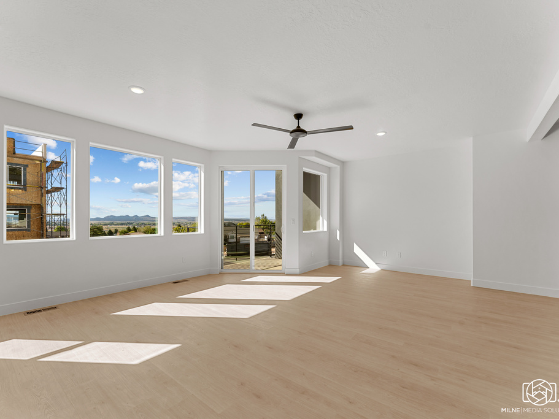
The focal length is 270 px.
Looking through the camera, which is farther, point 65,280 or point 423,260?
point 423,260

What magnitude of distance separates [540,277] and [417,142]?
10.00ft

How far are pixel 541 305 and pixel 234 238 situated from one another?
533 centimetres

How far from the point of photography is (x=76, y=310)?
360 centimetres

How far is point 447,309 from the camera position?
3.89m

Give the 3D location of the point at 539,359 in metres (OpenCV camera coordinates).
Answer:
(2.32, 1.35, 2.53)

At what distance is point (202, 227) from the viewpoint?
19.8ft

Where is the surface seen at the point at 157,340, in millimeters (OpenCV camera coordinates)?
(-1266, 1357, 2780)

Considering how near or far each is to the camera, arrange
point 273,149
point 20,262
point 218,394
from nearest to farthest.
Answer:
point 218,394
point 20,262
point 273,149

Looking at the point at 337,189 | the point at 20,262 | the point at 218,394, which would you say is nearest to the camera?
the point at 218,394

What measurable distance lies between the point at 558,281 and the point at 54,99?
7871 millimetres

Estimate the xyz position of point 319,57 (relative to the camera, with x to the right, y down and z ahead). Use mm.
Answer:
(382, -1448, 2629)

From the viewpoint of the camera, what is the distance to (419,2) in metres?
1.97

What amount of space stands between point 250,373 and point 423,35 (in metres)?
3.13

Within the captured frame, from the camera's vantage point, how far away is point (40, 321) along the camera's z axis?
10.5 feet

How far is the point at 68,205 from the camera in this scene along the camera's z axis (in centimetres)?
409

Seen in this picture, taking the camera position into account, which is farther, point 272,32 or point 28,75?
point 28,75

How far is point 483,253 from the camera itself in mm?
5103

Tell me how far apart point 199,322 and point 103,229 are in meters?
2.55

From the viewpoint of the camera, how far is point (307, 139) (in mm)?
5338

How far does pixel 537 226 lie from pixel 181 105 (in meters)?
5.92

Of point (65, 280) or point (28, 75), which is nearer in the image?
point (28, 75)

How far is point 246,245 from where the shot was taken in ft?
20.5
